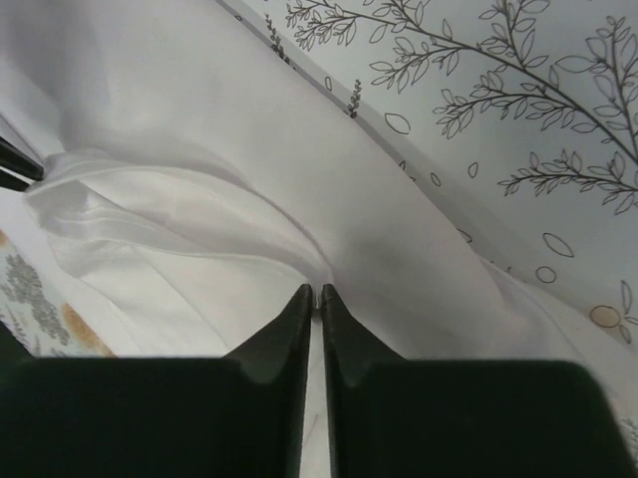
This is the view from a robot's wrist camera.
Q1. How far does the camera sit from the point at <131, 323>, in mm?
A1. It's roughly 237mm from the lens.

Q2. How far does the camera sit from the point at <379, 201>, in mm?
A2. It's roughly 143mm from the lens.

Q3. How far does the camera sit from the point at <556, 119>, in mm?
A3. It's roughly 115mm from the lens.

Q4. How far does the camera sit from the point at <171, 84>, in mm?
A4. It's roughly 167mm from the lens.

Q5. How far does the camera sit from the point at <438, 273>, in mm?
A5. It's roughly 140mm from the lens.

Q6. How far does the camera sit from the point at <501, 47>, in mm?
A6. It's roughly 115mm from the lens.

